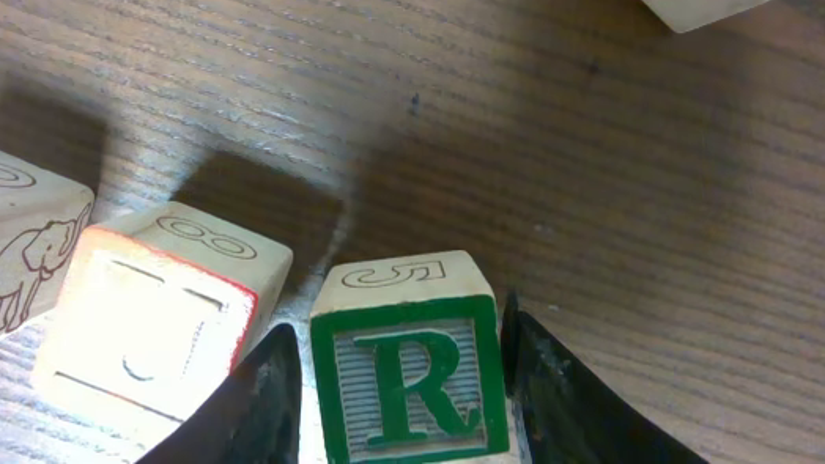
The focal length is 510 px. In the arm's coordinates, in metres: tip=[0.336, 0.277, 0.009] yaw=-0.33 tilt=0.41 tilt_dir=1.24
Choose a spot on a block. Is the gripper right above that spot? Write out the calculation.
Block: pixel (405, 315)
Spot straight below the gripper: (390, 365)
Error right in the picture ≈ 0.002 m
Error up in the picture ≈ 0.015 m
Picture right, in the arm's axes = (cos(yaw), sin(yaw)) = (cos(-0.33), sin(-0.33)) = (0.946, -0.324)
Picture up, in the arm's axes = (-sin(yaw), cos(yaw)) = (0.324, 0.946)
Move = error right · picture right + error up · picture up = 0.002 · (0.946, -0.324) + 0.015 · (0.324, 0.946) = (0.007, 0.014) m
Goal = tip + move = (0.336, 0.277) + (0.007, 0.014) = (0.343, 0.291) m
Length of the move = √(0.007² + 0.014²) = 0.016 m
Lined up (within 0.02 m)? 0.016 < 0.02, so yes
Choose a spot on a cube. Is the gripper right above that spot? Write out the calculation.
Cube: pixel (173, 283)
Spot straight below the gripper: (390, 365)
Error right in the picture ≈ -0.034 m
Error up in the picture ≈ 0.019 m
Picture right, in the arm's axes = (cos(yaw), sin(yaw)) = (cos(-0.33), sin(-0.33)) = (0.946, -0.324)
Picture up, in the arm's axes = (-sin(yaw), cos(yaw)) = (0.324, 0.946)
Move = error right · picture right + error up · picture up = -0.034 · (0.946, -0.324) + 0.019 · (0.324, 0.946) = (-0.026, 0.029) m
Goal = tip + move = (0.336, 0.277) + (-0.026, 0.029) = (0.310, 0.306) m
Length of the move = √((-0.026)² + 0.029²) = 0.039 m
Lined up (within 0.02 m)? 0.039 ≥ 0.02, so no
